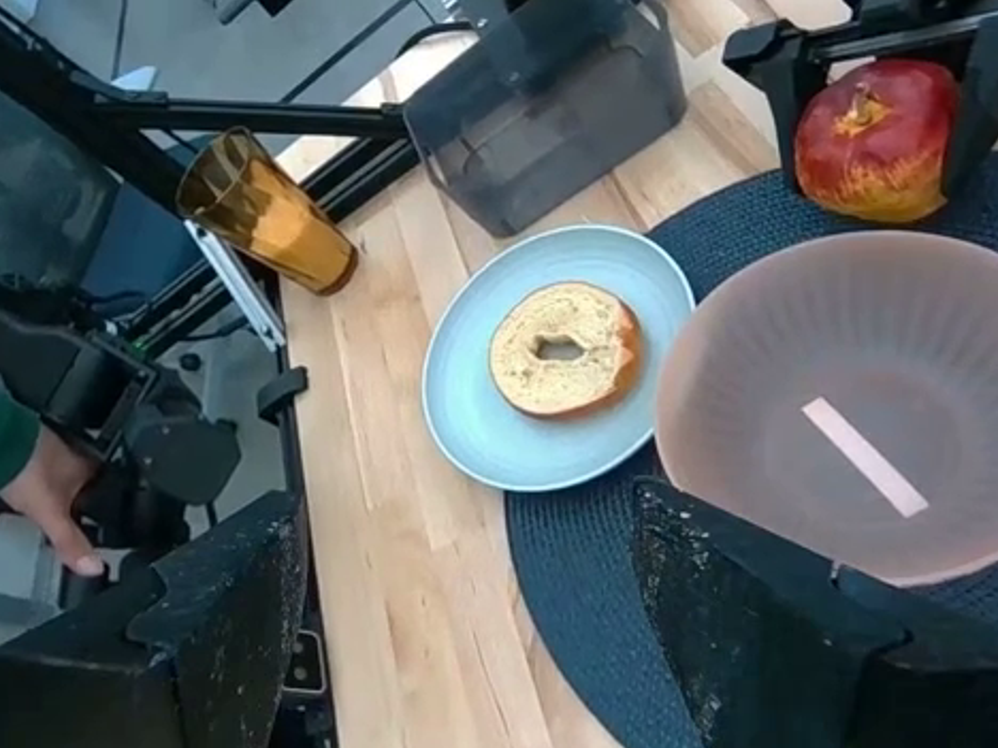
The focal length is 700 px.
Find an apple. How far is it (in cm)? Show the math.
Location: (879, 139)
Opposite edges: (863, 218), (885, 59)
Size in the image = sqrt((885 - 863)^2 + (218 - 59)^2) = 161 px
Real size ≈ 7.7 cm
Distance from the camera = focal length * real size / size in the image = 700 * 7.7 / 161 = 33.5 cm
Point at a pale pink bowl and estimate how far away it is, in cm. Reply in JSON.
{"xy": [898, 403], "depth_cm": 34.9}
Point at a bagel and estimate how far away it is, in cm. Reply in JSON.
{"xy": [564, 346], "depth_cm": 46.6}
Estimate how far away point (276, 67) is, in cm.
280.7
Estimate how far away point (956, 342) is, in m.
0.322
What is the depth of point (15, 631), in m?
1.863
